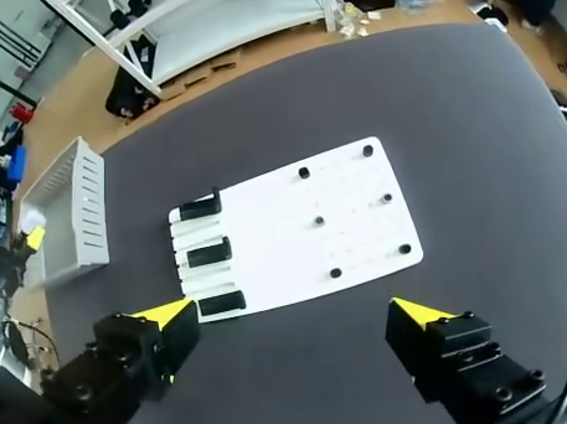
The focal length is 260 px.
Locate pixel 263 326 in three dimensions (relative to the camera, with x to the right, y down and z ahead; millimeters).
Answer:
(-25, 137, 293)

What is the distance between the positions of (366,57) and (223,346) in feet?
1.490

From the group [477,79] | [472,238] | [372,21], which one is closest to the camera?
[472,238]

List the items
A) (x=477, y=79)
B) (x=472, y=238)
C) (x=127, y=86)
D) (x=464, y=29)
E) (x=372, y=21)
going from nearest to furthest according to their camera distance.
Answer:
(x=472, y=238), (x=477, y=79), (x=464, y=29), (x=372, y=21), (x=127, y=86)

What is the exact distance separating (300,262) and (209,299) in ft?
0.389

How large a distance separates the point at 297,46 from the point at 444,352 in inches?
62.00

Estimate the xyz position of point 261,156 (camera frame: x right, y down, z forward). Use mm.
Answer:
(-30, -72, 338)

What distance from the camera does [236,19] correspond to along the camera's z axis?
1.264 metres

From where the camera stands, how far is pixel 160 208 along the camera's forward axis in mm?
364

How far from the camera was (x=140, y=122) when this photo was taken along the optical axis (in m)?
1.484

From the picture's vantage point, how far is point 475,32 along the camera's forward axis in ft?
0.970

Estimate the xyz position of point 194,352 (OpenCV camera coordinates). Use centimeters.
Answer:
(-12.5, 19.1, 30.7)

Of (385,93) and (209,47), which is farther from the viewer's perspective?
(209,47)

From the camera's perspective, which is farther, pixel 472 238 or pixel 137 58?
pixel 137 58

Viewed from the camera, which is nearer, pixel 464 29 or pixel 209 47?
pixel 464 29

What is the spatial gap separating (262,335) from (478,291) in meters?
0.266

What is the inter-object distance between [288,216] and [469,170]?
0.775ft

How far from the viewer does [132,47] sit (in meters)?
1.204

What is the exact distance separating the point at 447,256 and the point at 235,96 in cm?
36.8

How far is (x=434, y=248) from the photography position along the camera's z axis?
0.857ft

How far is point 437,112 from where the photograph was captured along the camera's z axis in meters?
0.290

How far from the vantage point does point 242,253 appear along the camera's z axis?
31.2 centimetres

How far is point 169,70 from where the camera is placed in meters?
1.309
